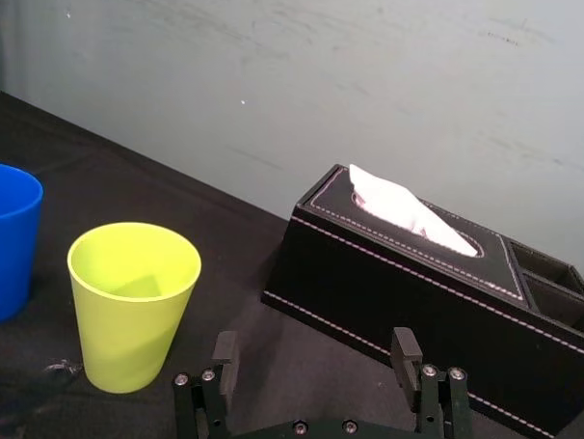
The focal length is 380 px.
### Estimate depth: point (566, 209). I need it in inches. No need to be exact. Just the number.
23

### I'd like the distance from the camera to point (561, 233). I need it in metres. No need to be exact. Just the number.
0.60

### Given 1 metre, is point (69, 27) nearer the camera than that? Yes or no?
yes

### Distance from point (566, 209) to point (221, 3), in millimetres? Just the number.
647

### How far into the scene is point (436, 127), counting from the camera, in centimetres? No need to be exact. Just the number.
60

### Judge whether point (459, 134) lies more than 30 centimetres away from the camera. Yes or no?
yes

